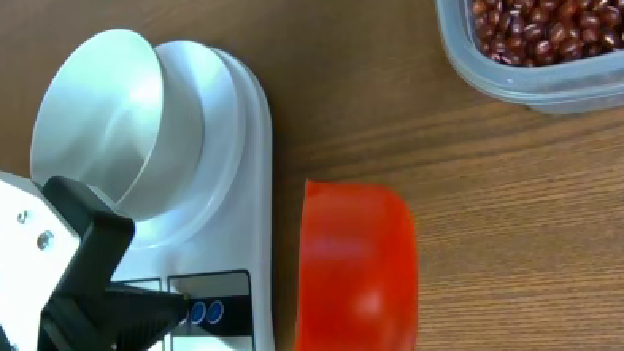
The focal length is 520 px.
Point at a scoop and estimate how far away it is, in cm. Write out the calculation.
Position in the image: (356, 339)
Endpoints: (298, 300), (417, 307)
Span in pixels = √((417 - 298)² + (307 - 300)²) = 119 px
Actual span ≈ 2.3 cm
Depth = focal length × actual span / span in pixels = 520 × 2.3 / 119 = 10.1 cm
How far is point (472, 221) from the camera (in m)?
0.263
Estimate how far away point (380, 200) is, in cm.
10.6
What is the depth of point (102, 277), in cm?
23.7
